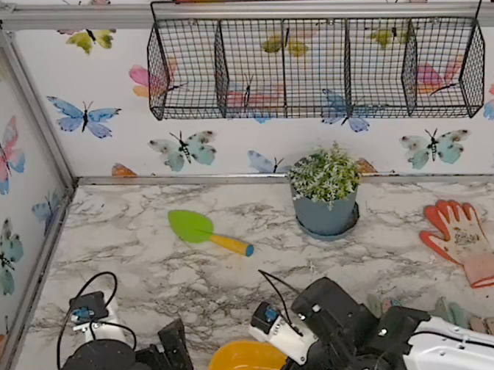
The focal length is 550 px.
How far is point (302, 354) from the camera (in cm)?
74.6
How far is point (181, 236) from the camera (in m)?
1.132
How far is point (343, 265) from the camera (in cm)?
109.1
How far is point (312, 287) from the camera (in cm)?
69.7
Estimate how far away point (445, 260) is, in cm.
109.3
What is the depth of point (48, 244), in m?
1.182
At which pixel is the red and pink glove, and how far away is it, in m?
(467, 244), 1.103 m
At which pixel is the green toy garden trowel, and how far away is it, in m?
(189, 225), 1.158 m
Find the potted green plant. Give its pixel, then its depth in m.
(327, 180), 1.014 m
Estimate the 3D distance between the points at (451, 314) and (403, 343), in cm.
45.1
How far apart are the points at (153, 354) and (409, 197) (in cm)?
73.6
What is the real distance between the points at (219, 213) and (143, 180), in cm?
21.4
